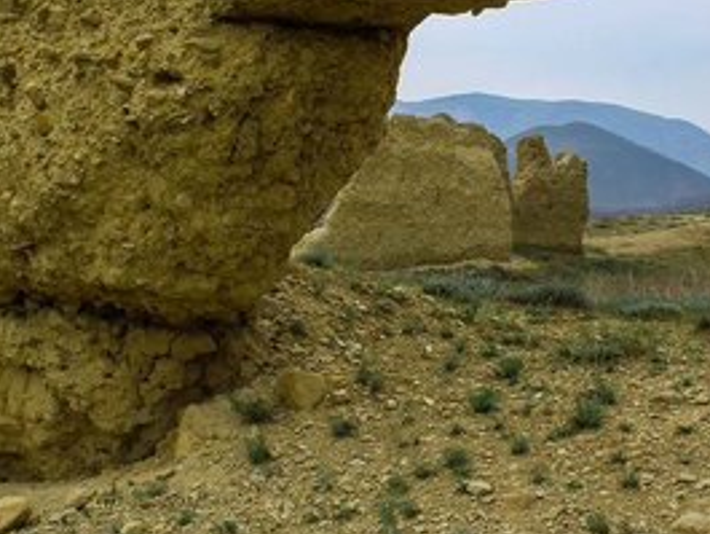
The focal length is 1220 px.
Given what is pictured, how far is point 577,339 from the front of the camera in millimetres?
6265

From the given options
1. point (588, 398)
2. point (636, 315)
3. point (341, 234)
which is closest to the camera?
point (588, 398)

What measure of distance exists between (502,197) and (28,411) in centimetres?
1040

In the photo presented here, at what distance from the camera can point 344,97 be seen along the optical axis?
16.9ft

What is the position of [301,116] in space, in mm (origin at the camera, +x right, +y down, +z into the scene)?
(-217, -613, 5011)

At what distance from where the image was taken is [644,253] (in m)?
19.6

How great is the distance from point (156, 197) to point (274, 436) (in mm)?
1111

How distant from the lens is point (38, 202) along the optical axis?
201 inches

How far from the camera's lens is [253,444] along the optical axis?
5097 millimetres

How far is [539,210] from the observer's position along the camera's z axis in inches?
738

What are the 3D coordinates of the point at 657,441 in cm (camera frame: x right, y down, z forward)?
(116, 67, 468)

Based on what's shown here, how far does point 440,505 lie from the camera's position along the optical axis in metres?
4.50

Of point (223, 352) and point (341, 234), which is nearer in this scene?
point (223, 352)

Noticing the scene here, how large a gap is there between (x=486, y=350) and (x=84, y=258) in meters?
2.07

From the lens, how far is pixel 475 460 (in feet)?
15.8

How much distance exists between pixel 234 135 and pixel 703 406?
2194 mm

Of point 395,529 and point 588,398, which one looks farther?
point 588,398

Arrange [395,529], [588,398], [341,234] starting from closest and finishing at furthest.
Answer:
[395,529] < [588,398] < [341,234]

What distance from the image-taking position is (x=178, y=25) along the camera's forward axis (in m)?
4.80

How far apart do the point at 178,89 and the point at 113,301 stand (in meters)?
1.06

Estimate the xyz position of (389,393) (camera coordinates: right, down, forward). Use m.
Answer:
(0.16, 0.57, 5.63)

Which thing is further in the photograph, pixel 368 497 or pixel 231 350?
pixel 231 350

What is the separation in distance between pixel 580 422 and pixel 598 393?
1.15 ft
